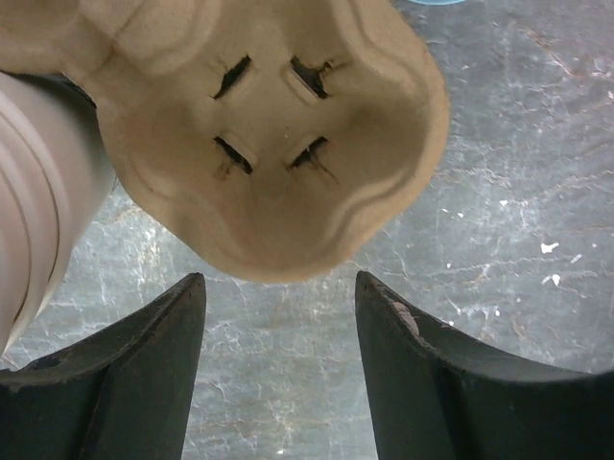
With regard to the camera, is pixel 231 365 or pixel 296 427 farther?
pixel 296 427

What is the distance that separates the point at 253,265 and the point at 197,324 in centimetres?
3.2

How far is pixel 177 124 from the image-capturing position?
15.4 centimetres

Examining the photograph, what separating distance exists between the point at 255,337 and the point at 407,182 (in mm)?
153

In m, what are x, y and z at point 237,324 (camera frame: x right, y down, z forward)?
(-0.043, 0.058, 0.254)

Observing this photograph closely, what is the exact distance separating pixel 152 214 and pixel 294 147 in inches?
2.72

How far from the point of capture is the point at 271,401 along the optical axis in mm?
279

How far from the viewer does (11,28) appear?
12.0cm

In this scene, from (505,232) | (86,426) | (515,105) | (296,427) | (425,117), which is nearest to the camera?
(86,426)

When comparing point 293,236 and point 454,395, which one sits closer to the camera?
point 454,395

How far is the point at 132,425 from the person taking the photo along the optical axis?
76mm

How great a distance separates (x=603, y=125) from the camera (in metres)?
0.241

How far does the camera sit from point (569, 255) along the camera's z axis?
269mm

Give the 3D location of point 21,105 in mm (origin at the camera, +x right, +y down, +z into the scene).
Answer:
(-74, -32, 103)

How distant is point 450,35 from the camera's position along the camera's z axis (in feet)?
0.695

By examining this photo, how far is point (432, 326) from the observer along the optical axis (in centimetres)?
9.7

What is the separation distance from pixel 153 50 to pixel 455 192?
181 mm
